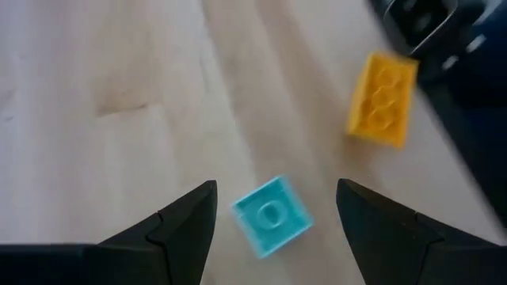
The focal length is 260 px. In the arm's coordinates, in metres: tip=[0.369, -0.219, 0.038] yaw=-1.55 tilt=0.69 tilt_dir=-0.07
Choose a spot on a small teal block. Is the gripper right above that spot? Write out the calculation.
Small teal block: pixel (271, 215)
Going straight down, the gripper lands at: (270, 199)
Offset right in the image ≈ 0.000 m
Offset up in the image ≈ -0.009 m
Image right, in the arm's axes = (cos(yaw), sin(yaw)) = (cos(-1.55), sin(-1.55)) = (0.021, -1.000)
Image up, in the arm's axes = (-sin(yaw), cos(yaw)) = (1.000, 0.021)
Move = offset right × image right + offset up × image up = 0.000 × (0.021, -1.000) + (-0.009) × (1.000, 0.021) = (-0.009, 0.000) m
Goal = tip + move = (0.369, -0.219) + (-0.009, 0.000) = (0.360, -0.219) m
Length of the move = √((-0.009)² + 0.000²) = 0.009 m
Lined up (within 0.02 m)? 0.009 < 0.02, so yes
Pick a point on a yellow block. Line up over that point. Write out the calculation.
Yellow block: pixel (382, 98)
Going straight down, the gripper lands at: (270, 199)
Offset right in the image ≈ 0.073 m
Offset up in the image ≈ 0.064 m
Image right, in the arm's axes = (cos(yaw), sin(yaw)) = (cos(-1.55), sin(-1.55)) = (0.021, -1.000)
Image up, in the arm's axes = (-sin(yaw), cos(yaw)) = (1.000, 0.021)
Move = offset right × image right + offset up × image up = 0.073 × (0.021, -1.000) + 0.064 × (1.000, 0.021) = (0.066, -0.072) m
Goal = tip + move = (0.369, -0.219) + (0.066, -0.072) = (0.435, -0.291) m
Length of the move = √(0.066² + (-0.072)²) = 0.098 m
Lined up to begin with (within 0.02 m)? 0.098 ≥ 0.02, so no
